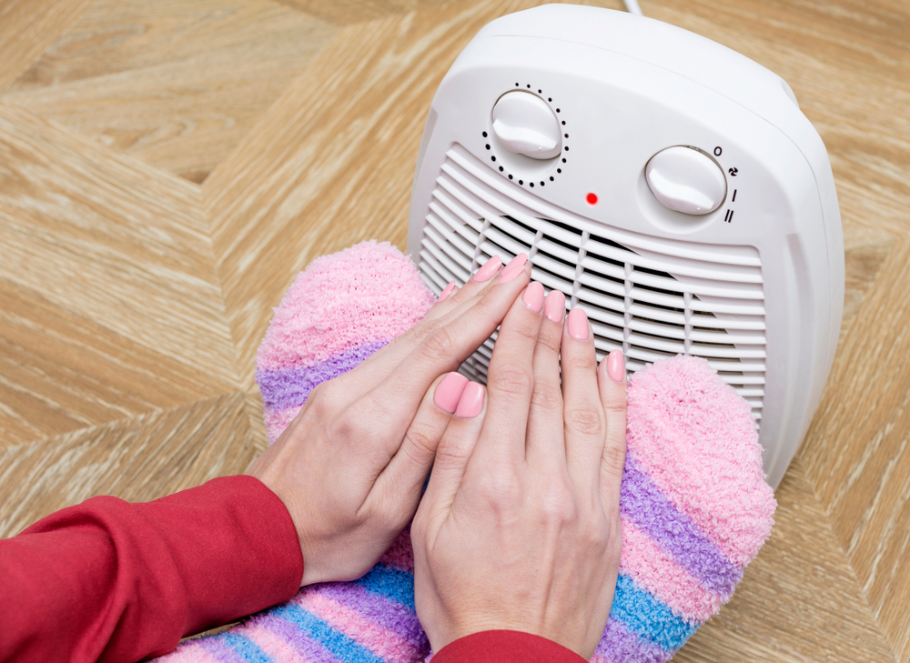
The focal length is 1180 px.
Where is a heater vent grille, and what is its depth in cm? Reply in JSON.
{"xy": [602, 276], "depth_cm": 61.6}
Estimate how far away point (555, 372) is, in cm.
59.7
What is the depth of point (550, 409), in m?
0.58
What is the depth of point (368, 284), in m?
0.64
